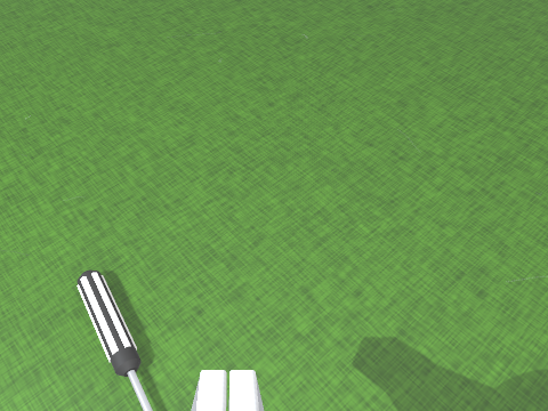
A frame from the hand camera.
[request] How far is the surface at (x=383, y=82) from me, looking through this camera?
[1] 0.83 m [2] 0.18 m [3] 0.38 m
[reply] 3
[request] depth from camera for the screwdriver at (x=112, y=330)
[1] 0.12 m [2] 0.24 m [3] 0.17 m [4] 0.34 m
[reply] 2
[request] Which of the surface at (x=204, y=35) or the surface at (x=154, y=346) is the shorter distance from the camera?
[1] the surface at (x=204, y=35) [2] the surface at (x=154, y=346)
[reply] 2
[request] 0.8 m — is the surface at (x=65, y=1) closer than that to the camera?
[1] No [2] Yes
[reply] 2
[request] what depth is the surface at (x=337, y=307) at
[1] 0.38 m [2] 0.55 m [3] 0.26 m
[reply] 3
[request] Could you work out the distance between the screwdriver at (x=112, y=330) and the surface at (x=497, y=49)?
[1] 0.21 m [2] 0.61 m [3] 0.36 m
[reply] 3
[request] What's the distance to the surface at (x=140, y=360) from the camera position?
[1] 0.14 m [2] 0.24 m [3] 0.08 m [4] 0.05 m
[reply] 2
